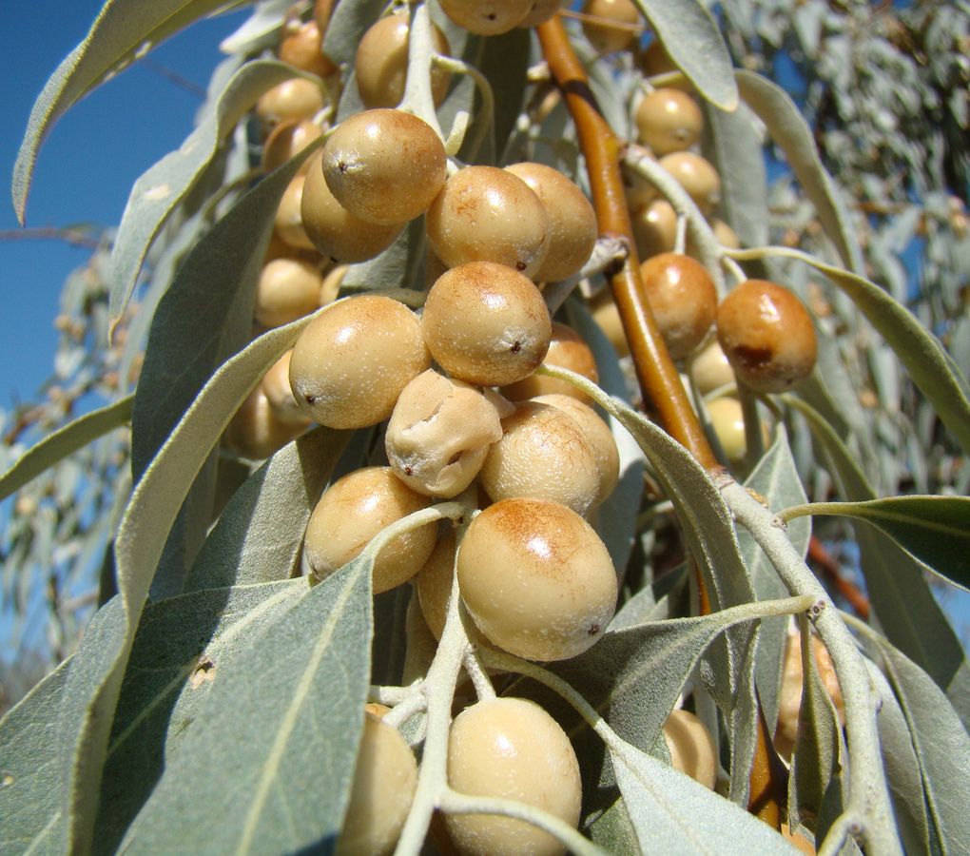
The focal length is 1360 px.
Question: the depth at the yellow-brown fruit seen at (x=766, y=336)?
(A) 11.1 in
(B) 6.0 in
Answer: (B) 6.0 in

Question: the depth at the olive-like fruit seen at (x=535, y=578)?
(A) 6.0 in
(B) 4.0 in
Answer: (B) 4.0 in

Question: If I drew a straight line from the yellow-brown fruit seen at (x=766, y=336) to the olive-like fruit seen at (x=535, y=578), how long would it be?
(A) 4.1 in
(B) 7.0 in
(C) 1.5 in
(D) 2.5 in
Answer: (D) 2.5 in

